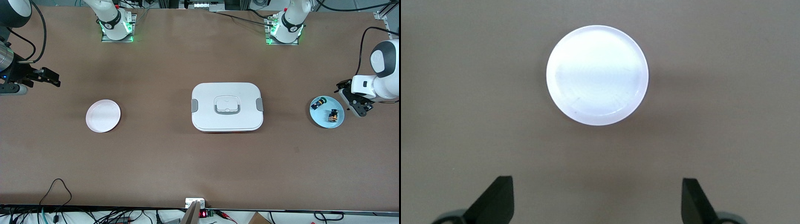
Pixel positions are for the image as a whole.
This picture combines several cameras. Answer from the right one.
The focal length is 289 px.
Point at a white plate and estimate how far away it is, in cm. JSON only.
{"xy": [597, 74], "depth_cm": 53.0}
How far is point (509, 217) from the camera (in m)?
0.148
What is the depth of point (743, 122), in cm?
55.7
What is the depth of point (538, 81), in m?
0.537
